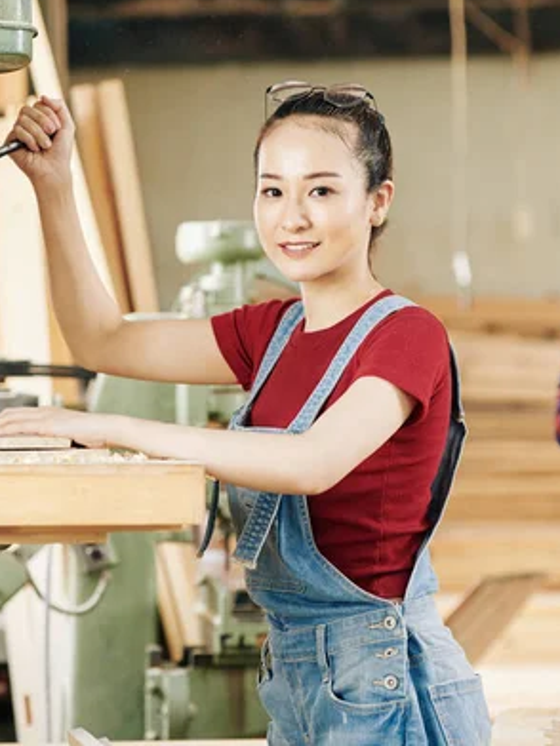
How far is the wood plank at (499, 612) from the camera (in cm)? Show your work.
Endpoints: (542, 574), (469, 661)
Real size ≈ 30.7 cm
Size in pixels = sqrt((542 - 469)^2 + (661 - 574)^2) = 114 px
Focal length ≈ 1680 px
Depth = focal length * real size / size in pixels = 1680 * 30.7 / 114 = 452.4 cm
